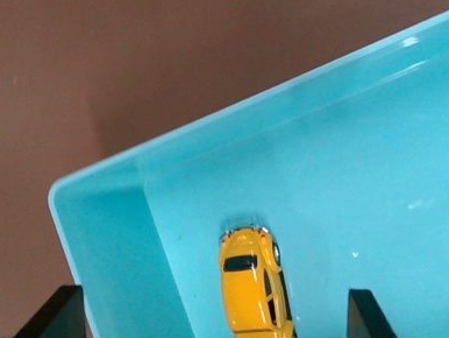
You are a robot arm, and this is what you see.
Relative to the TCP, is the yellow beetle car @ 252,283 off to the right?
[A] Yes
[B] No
A
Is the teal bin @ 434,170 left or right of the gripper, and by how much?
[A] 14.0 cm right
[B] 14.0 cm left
A
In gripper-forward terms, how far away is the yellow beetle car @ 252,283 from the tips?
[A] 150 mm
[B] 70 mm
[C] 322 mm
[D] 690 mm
A
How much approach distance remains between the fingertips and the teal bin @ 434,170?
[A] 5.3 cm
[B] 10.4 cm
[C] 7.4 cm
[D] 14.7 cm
D
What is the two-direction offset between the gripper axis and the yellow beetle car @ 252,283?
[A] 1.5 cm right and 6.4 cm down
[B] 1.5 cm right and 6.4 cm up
A
